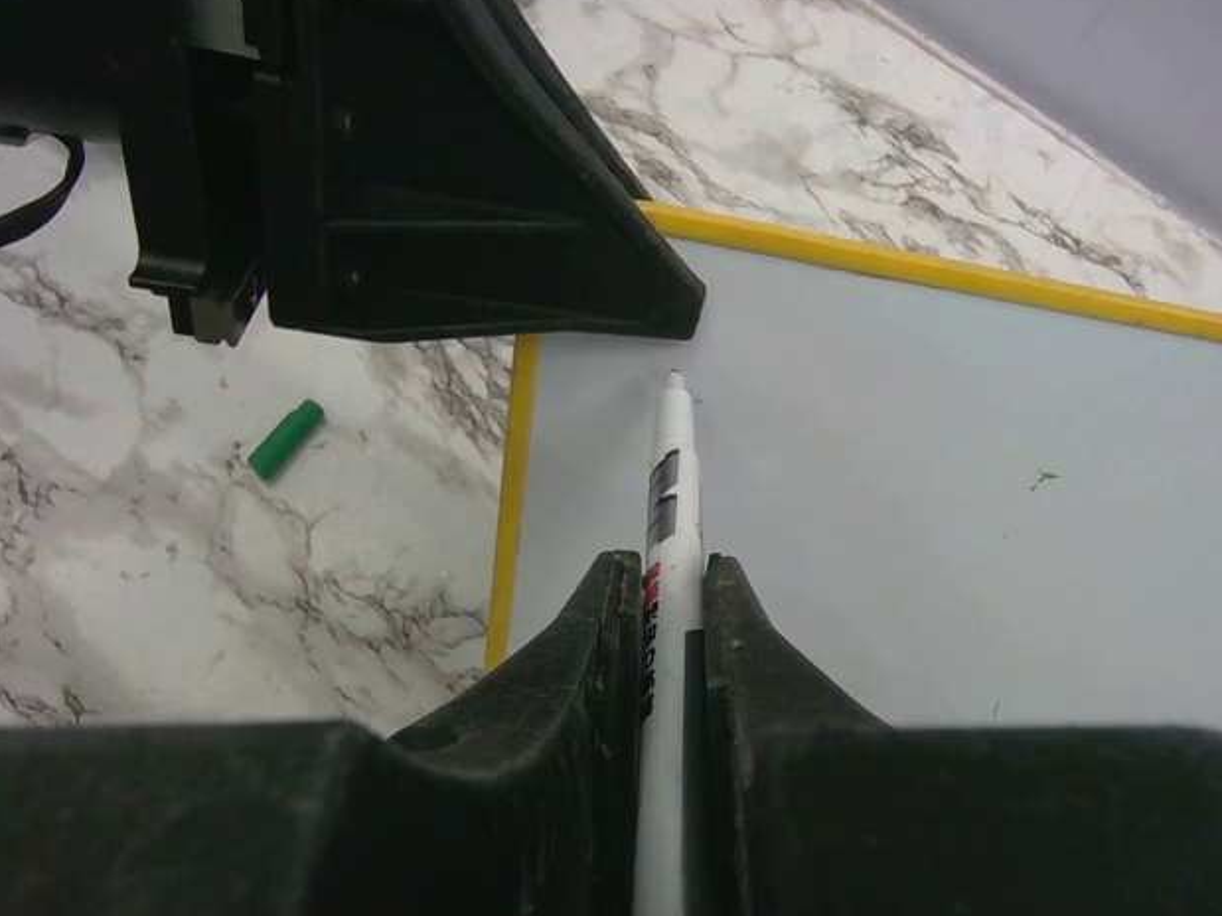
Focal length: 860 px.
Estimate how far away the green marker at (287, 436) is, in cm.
37.9
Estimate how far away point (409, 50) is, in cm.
14.0
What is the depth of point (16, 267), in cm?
40.2
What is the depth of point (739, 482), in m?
0.22
